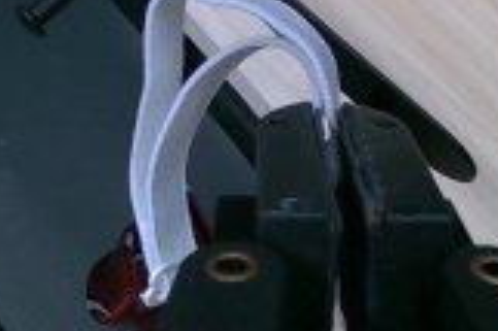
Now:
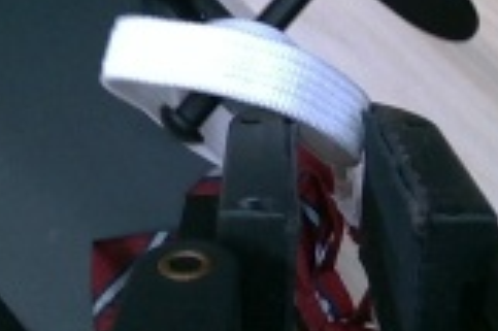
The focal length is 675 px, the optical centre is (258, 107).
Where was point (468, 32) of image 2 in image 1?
[468, 178]
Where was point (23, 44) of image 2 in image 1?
[43, 105]
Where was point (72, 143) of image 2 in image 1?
[85, 200]
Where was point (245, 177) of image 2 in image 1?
on the gripper
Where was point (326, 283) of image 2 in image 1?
out of view
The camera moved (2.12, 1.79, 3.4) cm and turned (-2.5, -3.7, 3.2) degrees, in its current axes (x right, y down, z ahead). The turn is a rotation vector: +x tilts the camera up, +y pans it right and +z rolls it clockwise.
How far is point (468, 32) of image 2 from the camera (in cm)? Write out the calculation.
Same point in image 1: (468, 178)
Lens distortion: small
Without the rotation = (468, 178) rotated by (2.5, 3.7, -3.2) degrees = (519, 136)
Parallax in y = 136 - 32 = 104 px
Pixels from centre = 136 - 107 = 29 px
Depth = (focal length · move down - pixels from centre · move ahead) / parallax = (675 · 1.79 - 29 · 3.4) / 104 = (1208.25 - 98.6) / 104 = 1109.65 / 104 = 10.7 cm
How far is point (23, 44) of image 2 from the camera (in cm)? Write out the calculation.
Same point in image 1: (43, 105)
Lens distortion: small
Without the rotation = (43, 105) rotated by (2.5, 3.7, -3.2) degrees = (89, 86)
Parallax in x = 89 - 23 = 66 px
Pixels from centre = 89 - 258 = -169 px
Depth = (focal length · move right - pixels from centre · move ahead) / parallax = (675 · 2.12 - (-169) · 3.4) / 66 = (1431 - (-574.6)) / 66 = 2005.6 / 66 = 30.4 cm
